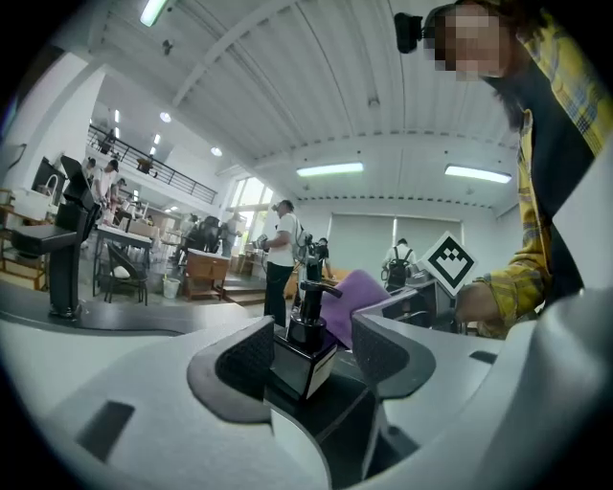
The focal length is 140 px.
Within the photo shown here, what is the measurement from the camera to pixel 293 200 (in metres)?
4.394

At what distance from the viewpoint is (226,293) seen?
2.350 m

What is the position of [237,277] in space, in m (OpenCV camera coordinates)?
(-1.897, 0.814, 3.398)

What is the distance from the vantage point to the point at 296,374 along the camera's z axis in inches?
5.35

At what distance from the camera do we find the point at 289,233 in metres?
1.467

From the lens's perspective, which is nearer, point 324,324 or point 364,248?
point 324,324

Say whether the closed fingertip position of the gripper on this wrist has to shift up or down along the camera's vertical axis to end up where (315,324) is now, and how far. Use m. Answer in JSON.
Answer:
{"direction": "down", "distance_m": 0.039}

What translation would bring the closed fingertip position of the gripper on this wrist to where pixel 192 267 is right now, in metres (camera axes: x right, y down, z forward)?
(-1.864, 0.295, 1.751)

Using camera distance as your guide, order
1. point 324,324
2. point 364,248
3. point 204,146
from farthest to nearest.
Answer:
point 204,146 > point 364,248 > point 324,324

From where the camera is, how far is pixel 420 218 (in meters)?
3.211

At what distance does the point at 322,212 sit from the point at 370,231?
147.8 centimetres

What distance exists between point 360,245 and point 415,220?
1.589 meters

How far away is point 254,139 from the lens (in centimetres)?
228.7

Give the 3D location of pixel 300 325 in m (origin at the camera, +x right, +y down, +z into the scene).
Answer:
(-0.013, 0.093, 0.154)

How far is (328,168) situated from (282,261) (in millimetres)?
1811

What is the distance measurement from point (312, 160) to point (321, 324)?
3088 millimetres

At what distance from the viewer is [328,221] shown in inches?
162.45

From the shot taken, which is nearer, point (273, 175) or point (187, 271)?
point (187, 271)

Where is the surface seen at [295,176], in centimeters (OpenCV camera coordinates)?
(-40.6, -170.2, 338.1)

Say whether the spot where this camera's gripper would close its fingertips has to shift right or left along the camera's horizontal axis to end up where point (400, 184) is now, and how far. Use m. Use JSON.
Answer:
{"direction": "right", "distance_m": 1.940}

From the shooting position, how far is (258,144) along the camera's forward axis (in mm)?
2431

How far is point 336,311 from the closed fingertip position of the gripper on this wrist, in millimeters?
119

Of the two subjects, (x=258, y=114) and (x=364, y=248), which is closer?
(x=258, y=114)

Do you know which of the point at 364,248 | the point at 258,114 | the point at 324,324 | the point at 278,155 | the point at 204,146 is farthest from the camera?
the point at 204,146

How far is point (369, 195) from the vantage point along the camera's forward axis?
3600mm

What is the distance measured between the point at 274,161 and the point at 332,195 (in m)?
1.957

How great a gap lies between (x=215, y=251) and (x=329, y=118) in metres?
3.135
